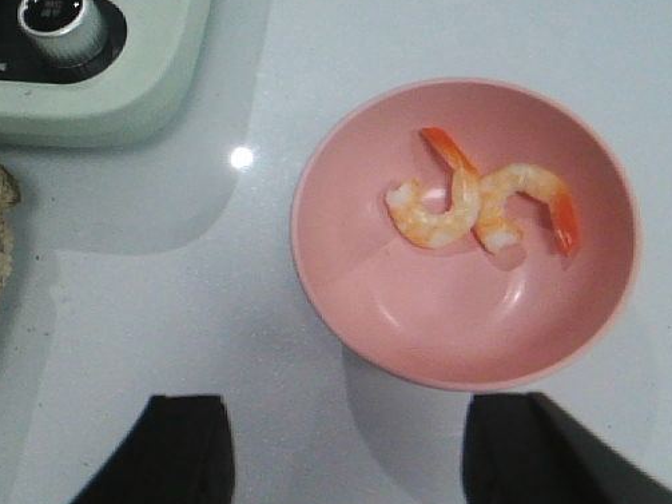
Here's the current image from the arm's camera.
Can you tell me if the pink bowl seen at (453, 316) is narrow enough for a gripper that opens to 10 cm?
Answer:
nope
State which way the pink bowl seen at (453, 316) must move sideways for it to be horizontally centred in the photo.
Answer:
left
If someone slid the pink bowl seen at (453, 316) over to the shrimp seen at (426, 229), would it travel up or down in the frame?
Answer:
up
